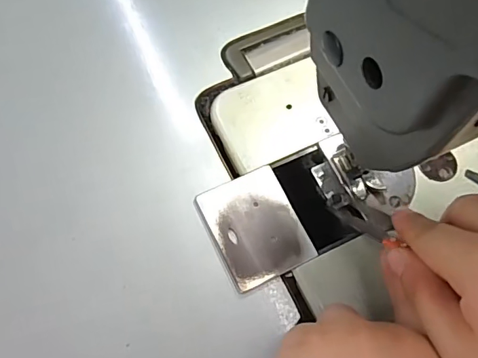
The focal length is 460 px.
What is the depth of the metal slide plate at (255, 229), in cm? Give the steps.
Endpoints: (231, 180), (279, 276)
True size ~ 6.3 cm
Size in the image = sqrt((279 - 231)**2 + (276 - 180)**2) = 107 px
Depth = focal length * true size / size in the image = 460 * 6.3 / 107 = 27.1 cm
